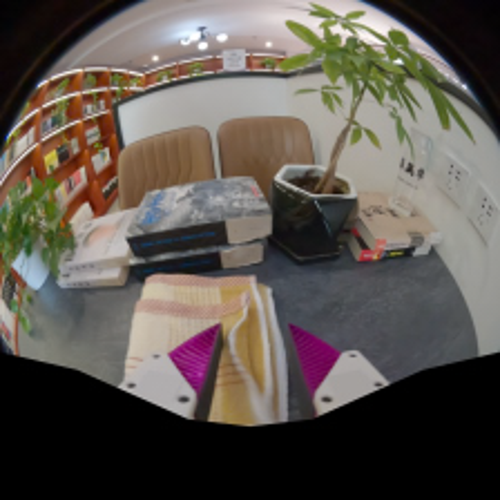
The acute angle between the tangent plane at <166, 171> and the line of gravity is 13 deg.
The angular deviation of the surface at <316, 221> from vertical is 2 deg.
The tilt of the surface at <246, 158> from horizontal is 74 deg.
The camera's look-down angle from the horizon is 45 deg.
